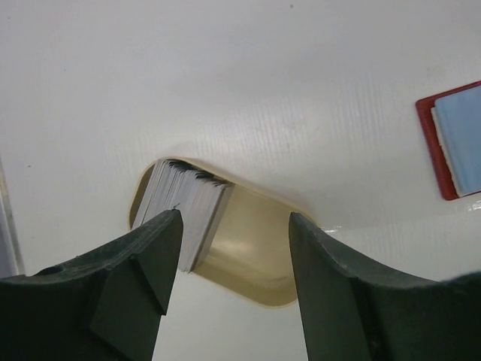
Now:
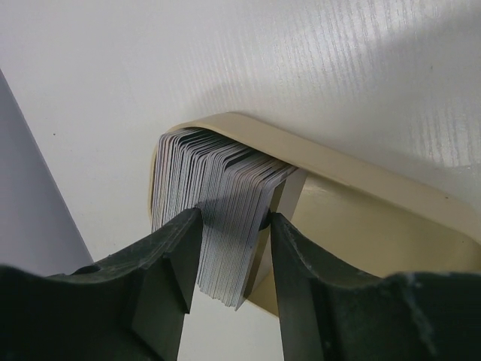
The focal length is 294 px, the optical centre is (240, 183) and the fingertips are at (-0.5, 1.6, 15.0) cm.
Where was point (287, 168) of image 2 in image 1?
[226, 183]
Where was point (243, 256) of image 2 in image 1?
[198, 239]
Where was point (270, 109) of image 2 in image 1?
[211, 159]
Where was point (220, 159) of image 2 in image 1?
[193, 173]
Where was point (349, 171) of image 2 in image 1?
[256, 189]
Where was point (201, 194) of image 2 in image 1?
[176, 198]
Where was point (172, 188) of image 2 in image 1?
[156, 195]
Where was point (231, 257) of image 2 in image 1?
[190, 239]
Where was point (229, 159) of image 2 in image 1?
[197, 175]
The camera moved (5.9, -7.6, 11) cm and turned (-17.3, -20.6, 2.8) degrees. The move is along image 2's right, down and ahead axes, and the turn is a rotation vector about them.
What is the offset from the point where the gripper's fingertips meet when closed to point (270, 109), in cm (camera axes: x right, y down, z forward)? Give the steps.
Same point in image 1: (211, 159)
Lens distortion: small
Corrected for the turn = (211, 159) rotated by (17.3, 20.6, -2.8) degrees = (318, 60)
Shift in y = 60 - 109 = -49 px
Pixels from centre = 60 - 183 = -123 px
Depth = (focal length * move down - pixels from centre * move ahead) / shift = (294 * (-7.6) - (-123) * 11) / (-49) = (-2234.4 - (-1353)) / (-49) = -881.4 / (-49) = 18.0 cm
Right of the camera = (x - centre x) * depth / focal length = (270 - 240) * 18.0 / 294 = 1.8 cm
Down from the camera = (y - centre y) * depth / focal length = (109 - 183) * 18.0 / 294 = -4.5 cm
From the fingertips = (right, down, depth) - fingertips = (1.8, -4.5, 18.0) - (-0.5, 1.6, 15.0) = (2.3, -6.1, 3.0) cm
If I closed now, would that point be between the fingertips? no
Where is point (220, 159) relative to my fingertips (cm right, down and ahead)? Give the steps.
Same point in image 1: (193, 173)
Lens distortion: small
Corrected for the turn = (193, 173) rotated by (17.3, 20.6, -2.8) degrees = (298, 79)
Shift in y = 79 - 159 = -80 px
Pixels from centre = 79 - 183 = -104 px
Depth = (focal length * move down - pixels from centre * move ahead) / shift = (294 * (-7.6) - (-104) * 11) / (-80) = (-2234.4 - (-1144)) / (-80) = -1090.4 / (-80) = 13.6 cm
Right of the camera = (x - centre x) * depth / focal length = (220 - 240) * 13.6 / 294 = -0.9 cm
Down from the camera = (y - centre y) * depth / focal length = (159 - 183) * 13.6 / 294 = -1.1 cm
From the fingertips = (right, down, depth) - fingertips = (-0.9, -1.1, 13.6) - (-0.5, 1.6, 15.0) = (-0.4, -2.7, -1.4) cm
If I closed now, would that point be between the fingertips? no
